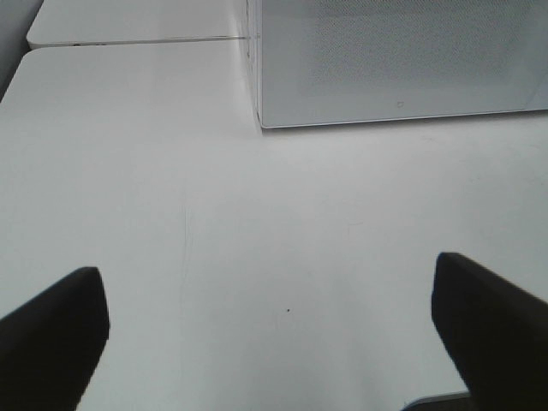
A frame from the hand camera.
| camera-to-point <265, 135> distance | 0.537m |
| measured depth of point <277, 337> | 0.366m |
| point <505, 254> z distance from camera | 0.425m |
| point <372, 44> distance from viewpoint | 0.460m |
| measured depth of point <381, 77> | 0.495m |
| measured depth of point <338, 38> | 0.447m |
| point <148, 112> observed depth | 0.564m |
